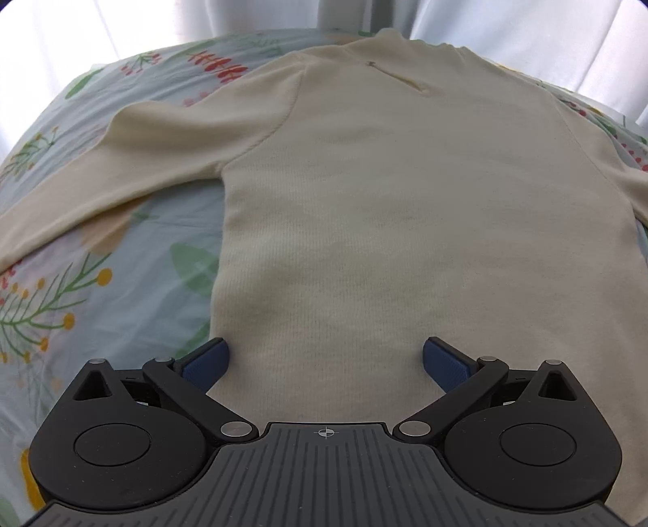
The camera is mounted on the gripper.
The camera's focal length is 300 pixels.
Input: I need the actual distance from the floral bedsheet at (101, 284) to the cream long-sleeved sweater at (384, 193), not the on-screen one.
a. 9.8 cm
b. 21.0 cm
Output: b.
Input: Can you tell how far point (103, 109) is from the camera?
a. 39.7 cm
b. 27.6 cm
Output: b.
Input: Point (401, 132) or the floral bedsheet at (101, 284), which one's closer?
a. the floral bedsheet at (101, 284)
b. point (401, 132)
Output: a.
